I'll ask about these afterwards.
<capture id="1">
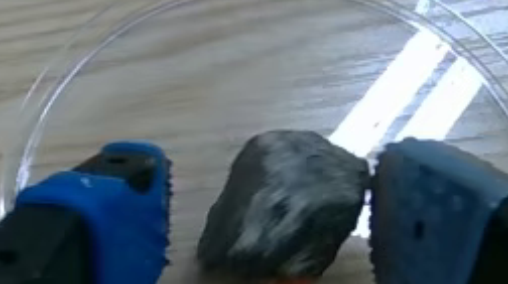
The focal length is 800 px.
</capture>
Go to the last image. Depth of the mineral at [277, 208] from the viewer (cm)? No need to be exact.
12

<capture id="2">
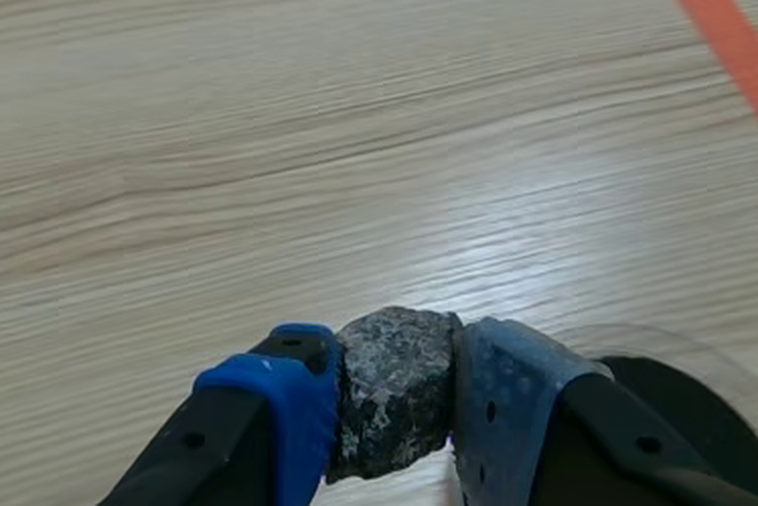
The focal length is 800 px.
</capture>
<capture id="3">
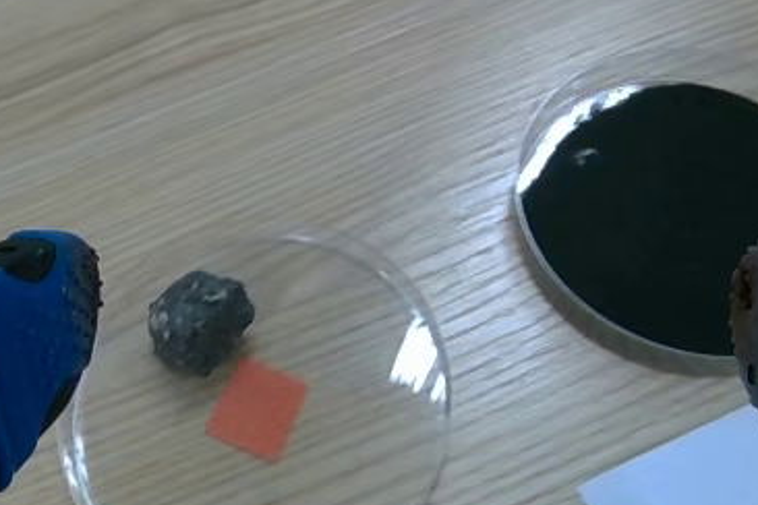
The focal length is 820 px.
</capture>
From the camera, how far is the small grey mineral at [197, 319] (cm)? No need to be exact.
18

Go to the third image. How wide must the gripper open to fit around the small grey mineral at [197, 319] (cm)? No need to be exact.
3

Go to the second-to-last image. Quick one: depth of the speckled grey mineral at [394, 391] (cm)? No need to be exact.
13

